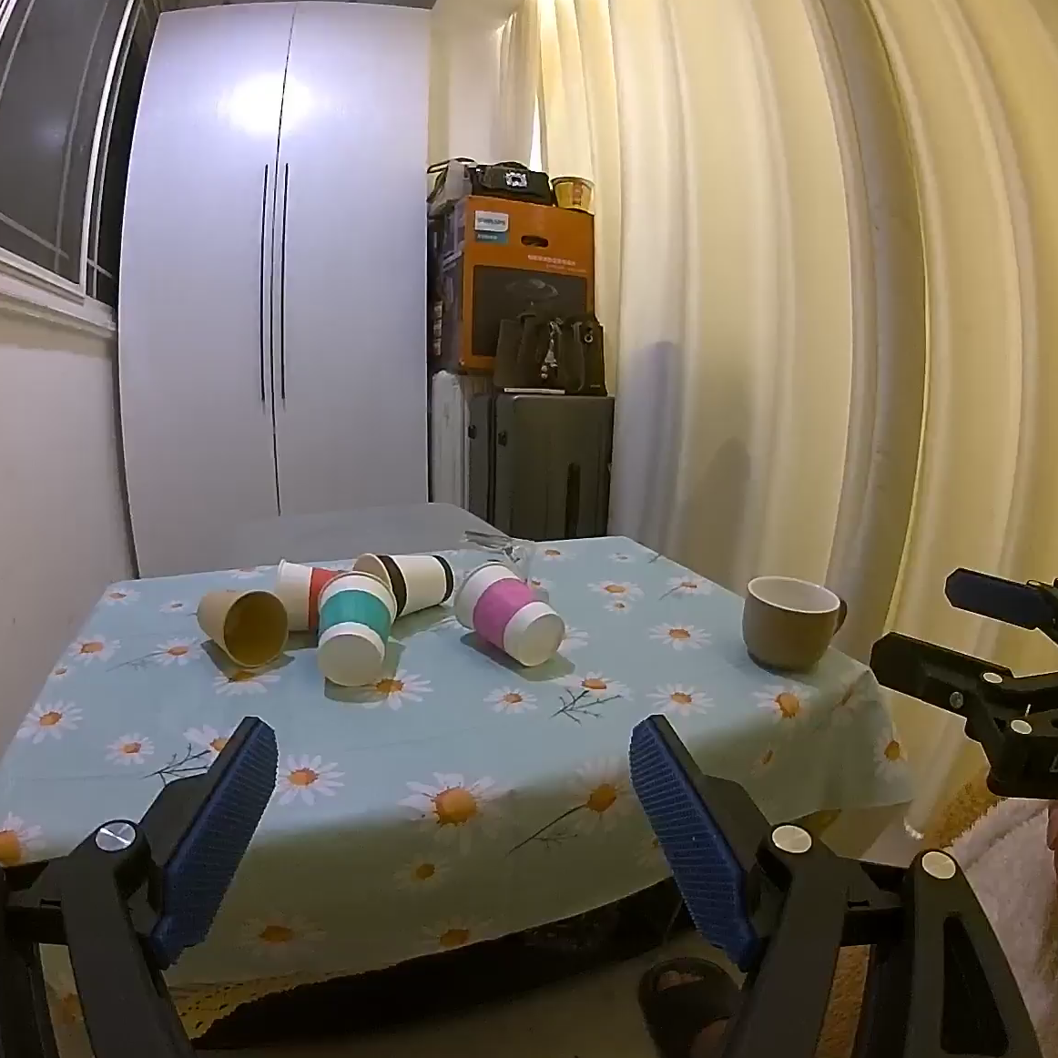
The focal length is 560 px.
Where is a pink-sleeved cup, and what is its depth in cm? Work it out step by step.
Pixel: (497, 605)
Edge pixels: (466, 577), (550, 657)
Size in pixels = √((550 − 466)² + (657 − 577)²) = 116 px
Real size ≈ 10.8 cm
Distance = focal length × real size ÷ size in pixels = 560 × 10.8 ÷ 116 = 52.1 cm
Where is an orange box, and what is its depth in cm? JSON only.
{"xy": [512, 259], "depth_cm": 141.4}
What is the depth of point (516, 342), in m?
1.403
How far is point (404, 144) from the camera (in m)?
1.441
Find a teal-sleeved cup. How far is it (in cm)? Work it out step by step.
Pixel: (355, 605)
Edge pixels: (320, 627), (389, 632)
Size in pixels = √((389 − 320)² + (632 − 627)²) = 69 px
Real size ≈ 5.8 cm
Distance = focal length × real size ÷ size in pixels = 560 × 5.8 ÷ 69 = 47.1 cm
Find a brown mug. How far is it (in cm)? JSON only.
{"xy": [790, 616], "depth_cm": 44.1}
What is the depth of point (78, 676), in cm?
44.3
